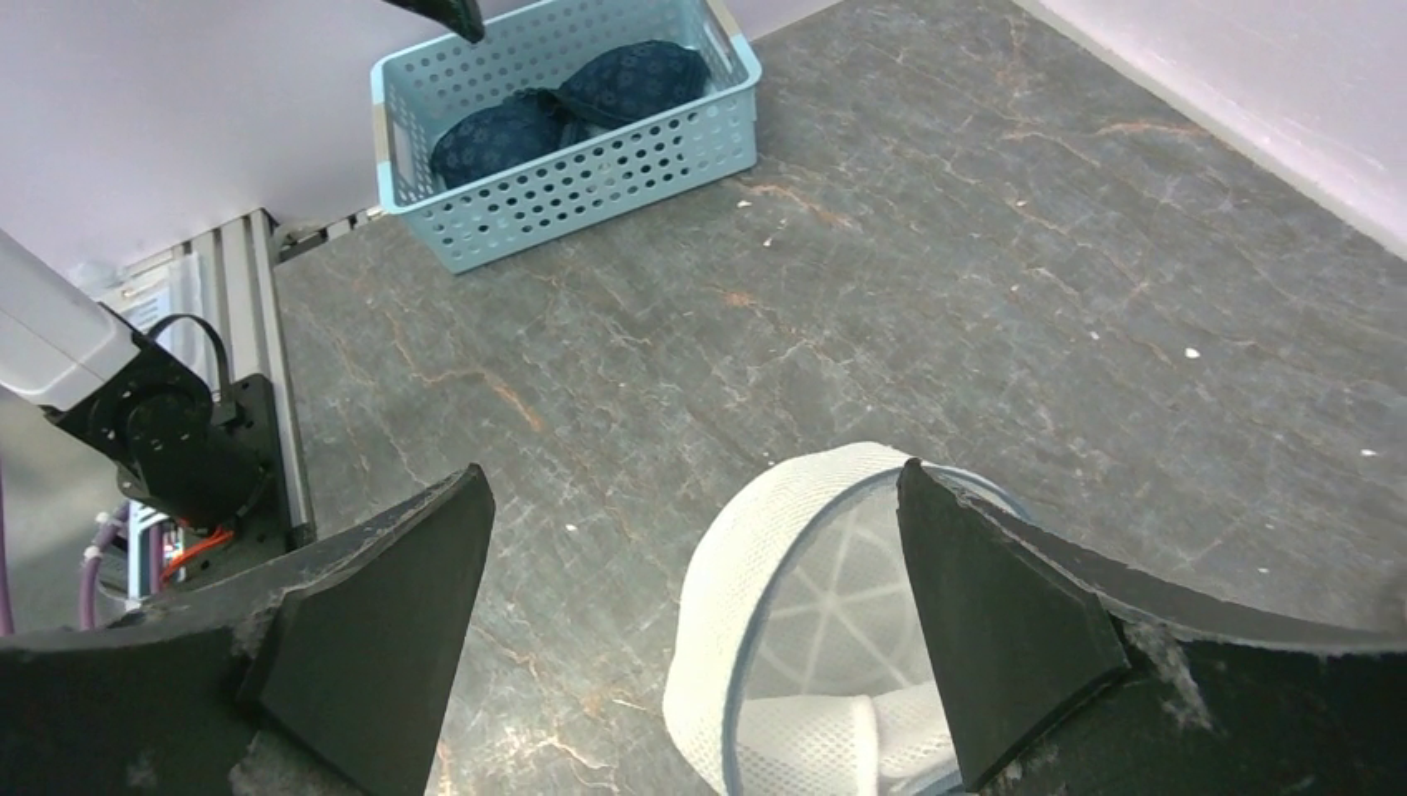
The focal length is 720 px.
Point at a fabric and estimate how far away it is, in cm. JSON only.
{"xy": [647, 78], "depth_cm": 60.9}
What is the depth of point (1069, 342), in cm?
45.6
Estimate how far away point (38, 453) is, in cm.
56.5
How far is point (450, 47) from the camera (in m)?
0.626
